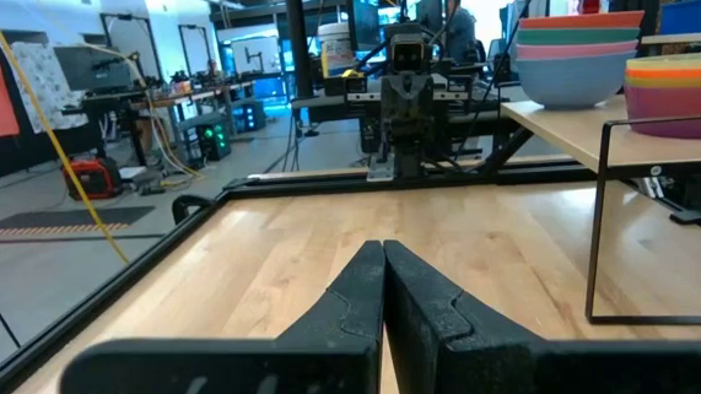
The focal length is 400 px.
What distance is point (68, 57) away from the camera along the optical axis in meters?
3.656

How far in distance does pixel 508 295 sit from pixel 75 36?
5608mm

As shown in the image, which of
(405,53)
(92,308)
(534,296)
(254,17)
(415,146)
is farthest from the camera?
(254,17)

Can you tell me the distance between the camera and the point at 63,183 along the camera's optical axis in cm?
452.6

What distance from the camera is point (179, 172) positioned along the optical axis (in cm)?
439.7

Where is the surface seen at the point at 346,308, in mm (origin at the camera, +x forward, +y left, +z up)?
(68, 1, -19)

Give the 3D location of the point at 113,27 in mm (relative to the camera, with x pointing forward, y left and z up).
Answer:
(4153, 2506, 1792)

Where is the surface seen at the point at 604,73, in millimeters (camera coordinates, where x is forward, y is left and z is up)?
(497, -320, 156)

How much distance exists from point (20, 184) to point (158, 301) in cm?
562.5

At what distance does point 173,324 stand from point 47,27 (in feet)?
17.725

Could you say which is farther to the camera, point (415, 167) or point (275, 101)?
point (275, 101)

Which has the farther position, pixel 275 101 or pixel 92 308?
pixel 275 101

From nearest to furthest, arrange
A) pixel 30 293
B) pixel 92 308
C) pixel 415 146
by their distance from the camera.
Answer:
pixel 92 308, pixel 415 146, pixel 30 293

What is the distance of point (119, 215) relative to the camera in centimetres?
331.7

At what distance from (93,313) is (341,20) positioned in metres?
1.028

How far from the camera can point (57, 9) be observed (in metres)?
4.356

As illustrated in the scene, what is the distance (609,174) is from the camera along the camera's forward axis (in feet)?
1.014

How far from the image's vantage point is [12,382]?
348mm

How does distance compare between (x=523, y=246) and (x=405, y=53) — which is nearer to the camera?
(x=523, y=246)

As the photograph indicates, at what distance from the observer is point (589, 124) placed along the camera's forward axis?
1.460ft

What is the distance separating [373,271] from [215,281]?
0.454m

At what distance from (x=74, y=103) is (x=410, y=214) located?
442.2 cm

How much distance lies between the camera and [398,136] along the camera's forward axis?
2.429ft
